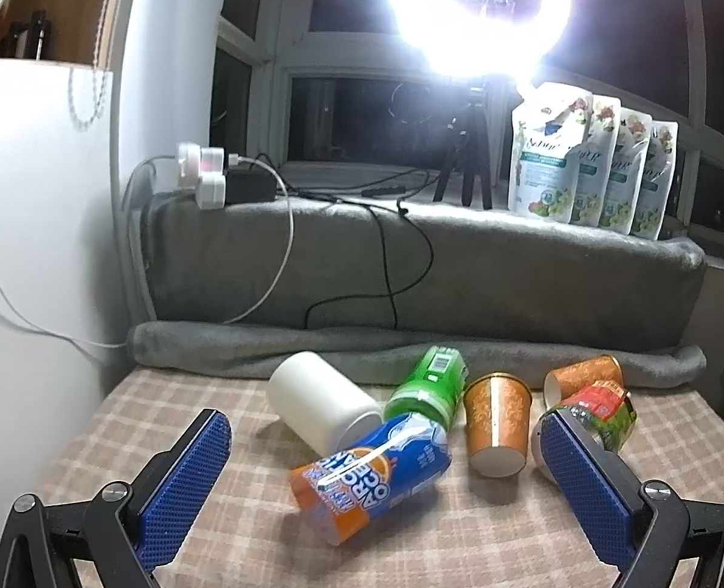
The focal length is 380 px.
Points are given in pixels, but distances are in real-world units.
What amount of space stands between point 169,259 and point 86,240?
0.398ft

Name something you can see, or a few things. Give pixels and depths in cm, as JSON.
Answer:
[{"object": "white cup", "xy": [324, 407], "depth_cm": 30.1}, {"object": "rolled grey blanket", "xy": [417, 347], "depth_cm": 43.1}, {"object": "green cup", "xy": [429, 389], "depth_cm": 33.0}, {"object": "checked cloth", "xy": [454, 580], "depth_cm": 20.3}, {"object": "blue-and-orange cup", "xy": [372, 477], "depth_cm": 24.0}, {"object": "red-green cup", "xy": [602, 417], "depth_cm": 25.5}]

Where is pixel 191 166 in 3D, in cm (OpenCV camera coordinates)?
(-20.0, -14.9, 38.6)

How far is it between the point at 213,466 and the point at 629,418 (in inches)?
13.98

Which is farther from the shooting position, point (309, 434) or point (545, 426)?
point (309, 434)

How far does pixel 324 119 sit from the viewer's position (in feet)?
3.608

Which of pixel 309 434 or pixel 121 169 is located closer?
pixel 309 434

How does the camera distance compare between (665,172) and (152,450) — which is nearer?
(152,450)

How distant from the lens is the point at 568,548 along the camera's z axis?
8.46 inches

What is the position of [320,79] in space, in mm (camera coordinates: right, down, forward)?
(-140, -676, 1041)

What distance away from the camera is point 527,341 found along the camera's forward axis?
0.455 meters

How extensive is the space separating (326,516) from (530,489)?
19.1 centimetres

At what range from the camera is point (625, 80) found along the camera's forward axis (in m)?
0.919

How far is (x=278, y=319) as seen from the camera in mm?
464

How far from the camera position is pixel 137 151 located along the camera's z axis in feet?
1.451

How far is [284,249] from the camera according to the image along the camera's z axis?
43.0 cm

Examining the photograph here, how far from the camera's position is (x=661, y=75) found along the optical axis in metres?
0.887

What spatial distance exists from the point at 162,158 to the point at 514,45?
1.824 feet
